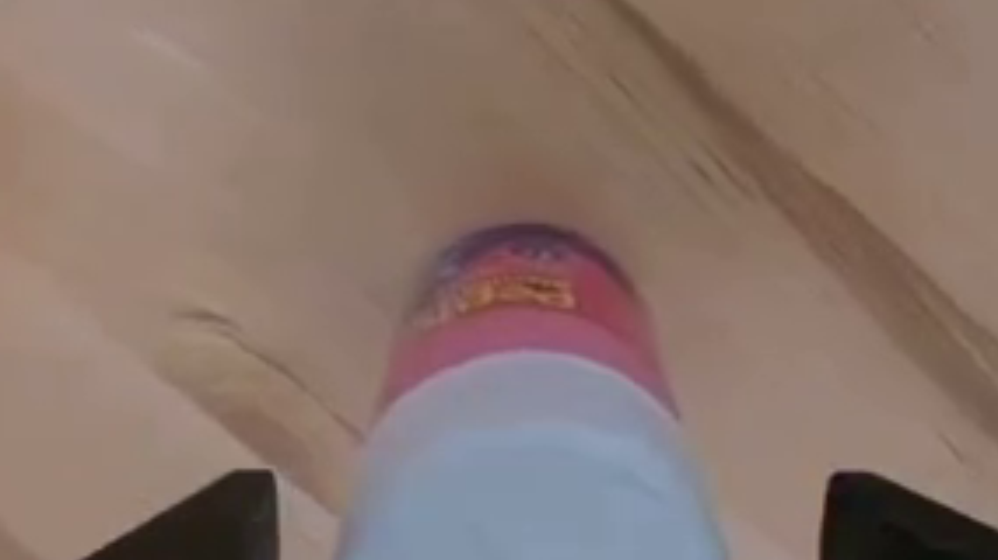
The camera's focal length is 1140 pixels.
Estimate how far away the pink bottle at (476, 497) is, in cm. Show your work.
Actual span ≈ 3.2 cm
Edge pixels: (348, 497), (705, 497)
Apparent span = 705 - 348 = 357 px
Depth = focal length · actual span / apparent span = 1140 · 3.2 / 357 = 10.2 cm
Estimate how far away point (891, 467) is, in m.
0.182
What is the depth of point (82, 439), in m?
0.187
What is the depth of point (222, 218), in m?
0.175
